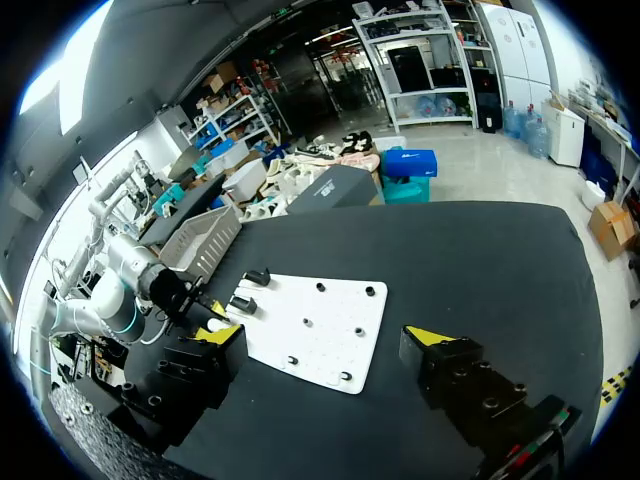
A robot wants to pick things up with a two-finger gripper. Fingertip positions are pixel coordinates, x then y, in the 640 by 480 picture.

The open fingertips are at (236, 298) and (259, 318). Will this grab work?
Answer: Yes

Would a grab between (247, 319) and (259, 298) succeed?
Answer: Yes

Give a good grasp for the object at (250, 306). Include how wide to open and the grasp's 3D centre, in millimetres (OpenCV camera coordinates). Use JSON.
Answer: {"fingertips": [[245, 321], [257, 296]], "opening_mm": 52, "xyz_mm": [-128, 102, 348]}

